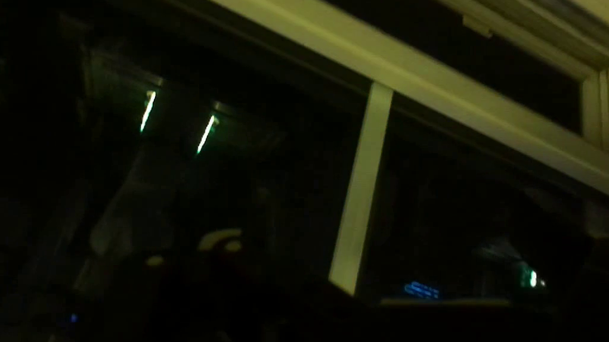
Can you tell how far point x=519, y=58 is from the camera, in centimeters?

The depth is 43.9 cm.

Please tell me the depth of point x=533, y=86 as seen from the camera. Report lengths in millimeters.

I'd estimate 437 mm.

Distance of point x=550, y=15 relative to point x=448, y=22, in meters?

Straight line: 0.099 m.

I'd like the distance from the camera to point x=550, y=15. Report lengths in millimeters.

Approximately 416 mm.

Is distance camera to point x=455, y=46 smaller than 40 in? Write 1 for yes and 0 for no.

1

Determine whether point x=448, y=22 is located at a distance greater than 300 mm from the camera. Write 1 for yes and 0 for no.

1

